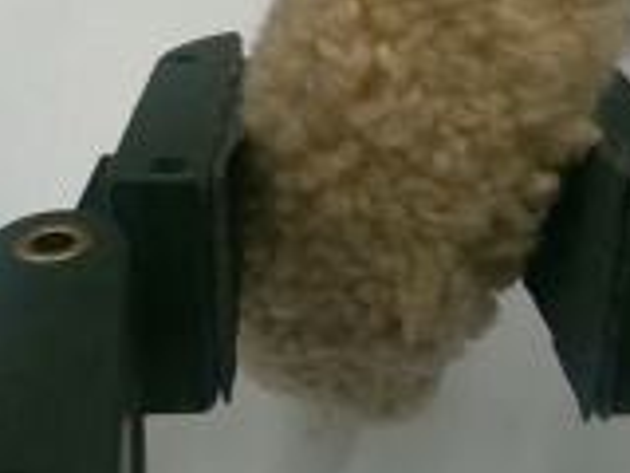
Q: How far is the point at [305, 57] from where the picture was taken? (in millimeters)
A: Around 86 millimeters
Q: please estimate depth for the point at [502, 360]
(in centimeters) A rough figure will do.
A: Around 16 centimeters
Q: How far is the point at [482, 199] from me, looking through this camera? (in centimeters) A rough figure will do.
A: Around 9 centimeters
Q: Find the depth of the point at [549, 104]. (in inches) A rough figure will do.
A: Around 3 inches
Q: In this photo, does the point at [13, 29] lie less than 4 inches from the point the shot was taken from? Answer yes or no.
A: No
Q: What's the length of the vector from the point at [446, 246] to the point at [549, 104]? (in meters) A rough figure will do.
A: Around 0.02 meters
